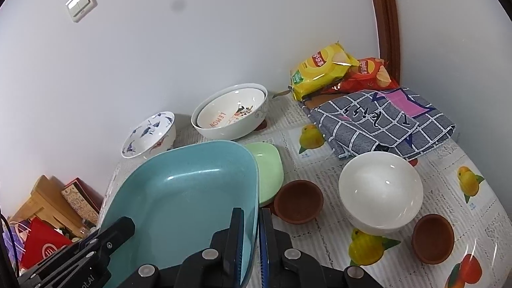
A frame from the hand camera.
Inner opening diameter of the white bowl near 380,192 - 11.2 cm
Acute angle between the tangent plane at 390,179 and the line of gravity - 27 degrees
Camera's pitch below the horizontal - 39 degrees
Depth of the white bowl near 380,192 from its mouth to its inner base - 5.1 cm
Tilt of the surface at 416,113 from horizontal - 8 degrees
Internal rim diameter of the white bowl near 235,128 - 18.7 cm
